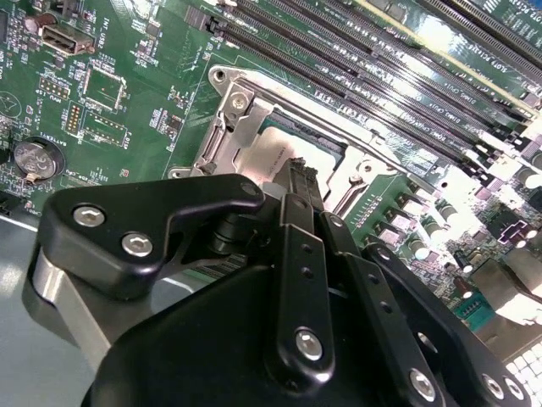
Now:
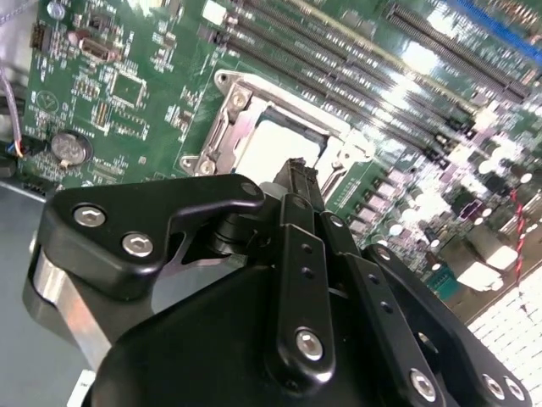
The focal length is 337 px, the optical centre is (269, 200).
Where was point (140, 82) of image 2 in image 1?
[118, 80]
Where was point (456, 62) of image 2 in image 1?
[505, 55]
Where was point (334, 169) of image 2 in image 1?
[351, 184]
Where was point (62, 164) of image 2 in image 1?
[28, 177]
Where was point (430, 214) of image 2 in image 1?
[461, 235]
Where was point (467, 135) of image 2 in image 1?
[515, 144]
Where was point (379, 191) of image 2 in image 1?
[404, 209]
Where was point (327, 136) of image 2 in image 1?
[344, 146]
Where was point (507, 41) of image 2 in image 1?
out of view
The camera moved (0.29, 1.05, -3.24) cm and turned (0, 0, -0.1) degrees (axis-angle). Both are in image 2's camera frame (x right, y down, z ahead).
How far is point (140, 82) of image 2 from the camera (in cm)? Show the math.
Match in image 1: (118, 80)
Lens distortion: small
Without the rotation = (118, 80) rotated by (0, 0, 0.1) degrees = (118, 80)
Shift in x = 118 - 140 = -22 px
Pixels from centre = 118 - 269 = -151 px
Depth = (focal length · move right - pixels from centre · move ahead) / shift = (337 · 0.29 - (-151) · (-3.24)) / (-22) = (97.73 - 489.24) / (-22) = -391.51 / (-22) = 17.8 cm
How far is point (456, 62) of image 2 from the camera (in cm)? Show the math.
Match in image 1: (505, 55)
Lens distortion: small
Without the rotation = (505, 55) rotated by (0, 0, 0.1) degrees = (505, 55)
Shift in x = 505 - 456 = 49 px
Pixels from centre = 505 - 269 = 236 px
Depth = (focal length · move right - pixels from centre · move ahead) / shift = (337 · 0.29 - 236 · (-3.24)) / 49 = (97.73 - (-764.64)) / 49 = 862.37 / 49 = 17.6 cm
